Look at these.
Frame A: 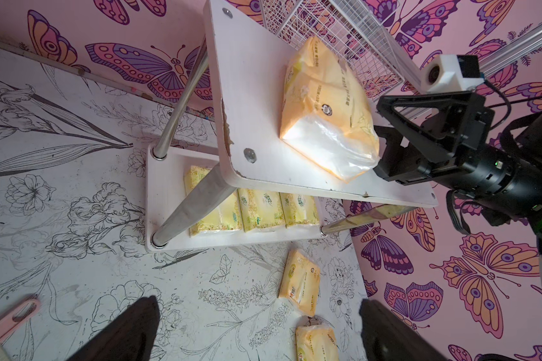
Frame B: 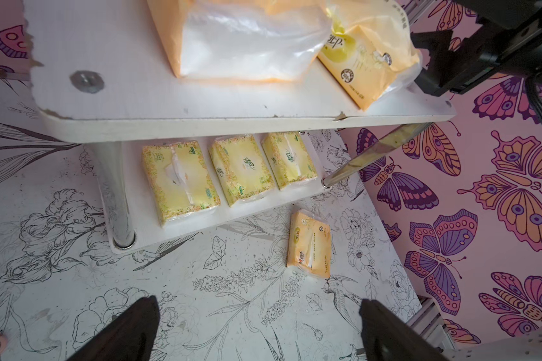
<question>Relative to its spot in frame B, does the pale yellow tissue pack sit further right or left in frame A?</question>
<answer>Right.</answer>
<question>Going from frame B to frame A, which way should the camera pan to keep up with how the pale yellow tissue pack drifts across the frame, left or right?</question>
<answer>Right.</answer>
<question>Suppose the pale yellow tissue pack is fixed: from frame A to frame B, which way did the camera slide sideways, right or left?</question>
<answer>Right.</answer>
